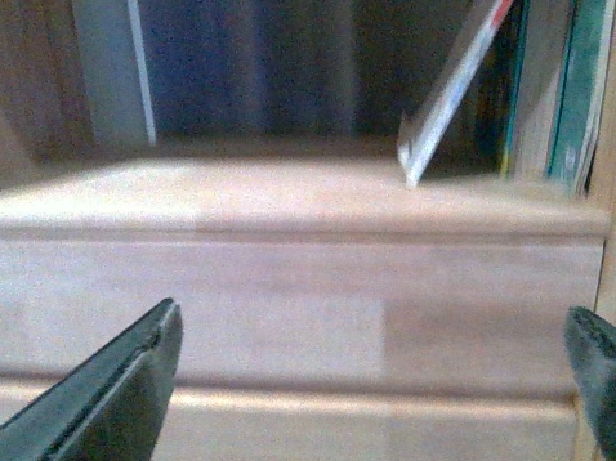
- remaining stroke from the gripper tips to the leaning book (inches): 13.8
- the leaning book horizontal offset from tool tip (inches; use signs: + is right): +4.2
